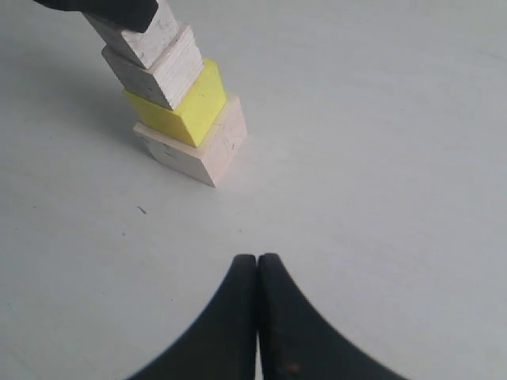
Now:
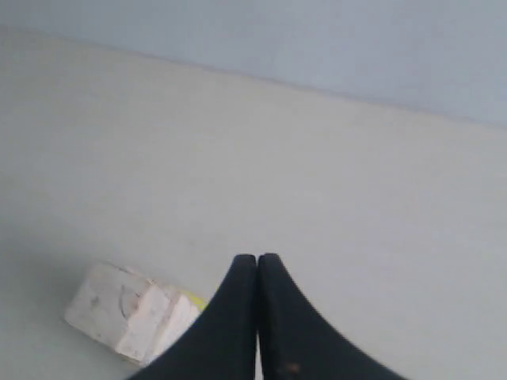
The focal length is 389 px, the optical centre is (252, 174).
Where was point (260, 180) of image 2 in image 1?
[266, 13]
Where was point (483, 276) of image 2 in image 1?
[465, 99]
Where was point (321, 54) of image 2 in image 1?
out of view
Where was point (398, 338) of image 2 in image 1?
[378, 145]
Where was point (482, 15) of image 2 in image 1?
out of view
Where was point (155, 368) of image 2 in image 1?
on the gripper
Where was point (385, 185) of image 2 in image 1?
[387, 20]
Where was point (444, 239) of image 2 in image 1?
[434, 68]
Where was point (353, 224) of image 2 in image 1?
[351, 53]
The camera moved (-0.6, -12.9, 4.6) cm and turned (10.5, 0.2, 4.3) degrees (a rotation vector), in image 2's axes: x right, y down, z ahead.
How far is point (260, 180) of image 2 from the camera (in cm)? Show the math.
Same point in image 1: (266, 13)
Lens distortion: small
Corrected for the turn = (266, 13) rotated by (-10.5, -0.2, -4.3) degrees = (255, 91)
Shift in y = 91 − 180 = -89 px
Pixels from centre = 91 − 174 = -83 px
Depth = (focal length × move down − pixels from centre × move ahead) / shift = (389 × (-12.9) − (-83) × 4.6) / (-89) = (-5018.1 − (-381.8)) / (-89) = -4636.3 / (-89) = 52.1 cm
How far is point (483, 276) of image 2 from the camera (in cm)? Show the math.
Same point in image 1: (465, 99)
Lens distortion: small
Corrected for the turn = (465, 99) rotated by (-10.5, -0.2, -4.3) degrees = (455, 156)
Shift in y = 156 − 276 = -120 px
Pixels from centre = 156 − 174 = -18 px
Depth = (focal length × move down − pixels from centre × move ahead) / shift = (389 × (-12.9) − (-18) × 4.6) / (-120) = (-5018.1 − (-82.8)) / (-120) = -4935.3 / (-120) = 41.1 cm
